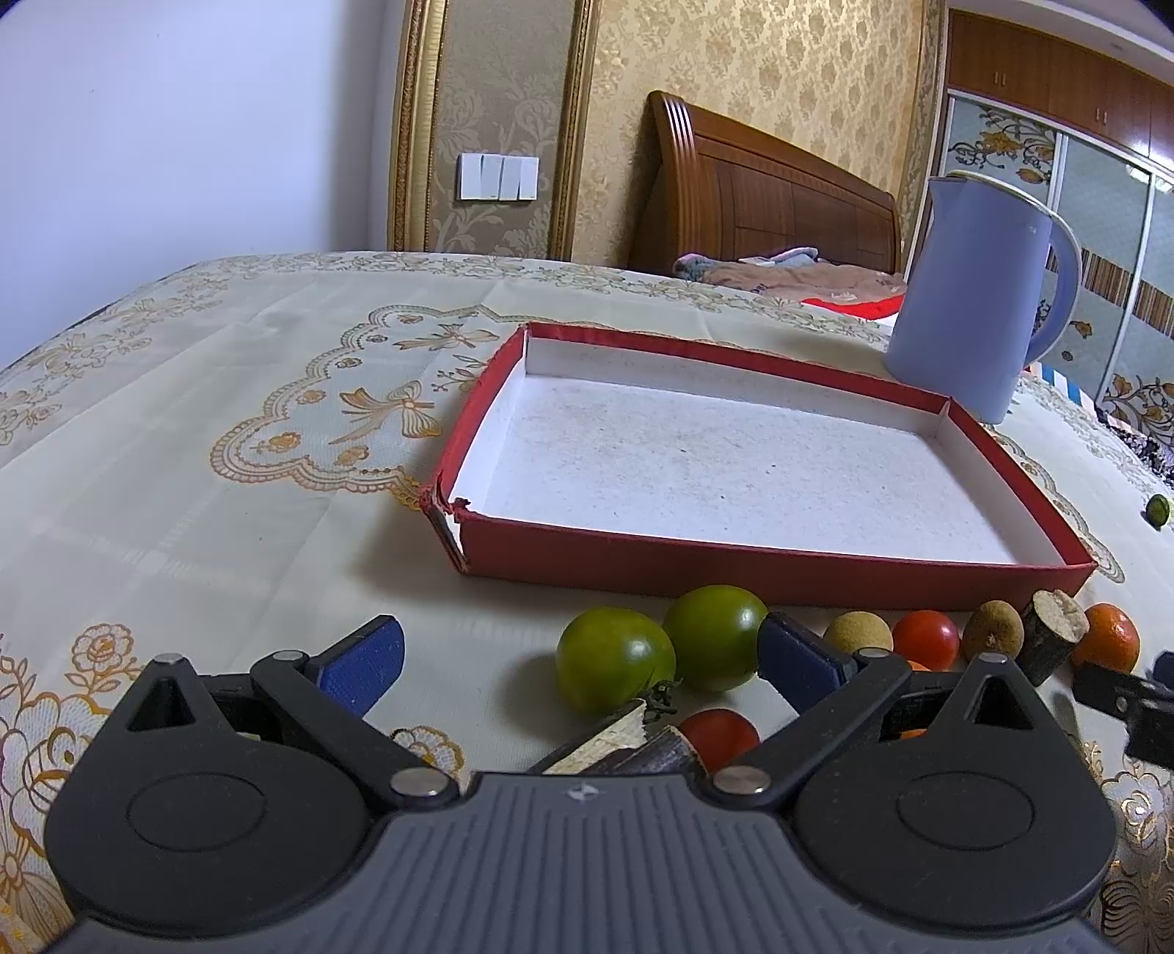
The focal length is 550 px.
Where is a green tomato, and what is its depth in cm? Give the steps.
Position in the image: (613, 654)
Edge pixels: (558, 684), (660, 627)
Apparent span = √((660 - 558)² + (684 - 627)²) = 117 px
Physical span ≈ 3.3 cm
Depth = focal length × physical span / apparent span = 550 × 3.3 / 117 = 15.5 cm
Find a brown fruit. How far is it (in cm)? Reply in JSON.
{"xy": [992, 627], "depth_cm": 17.1}
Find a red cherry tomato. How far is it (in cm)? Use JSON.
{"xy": [927, 634], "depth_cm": 16.9}
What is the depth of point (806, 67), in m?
1.349
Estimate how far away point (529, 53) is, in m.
0.796
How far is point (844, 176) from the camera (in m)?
1.689
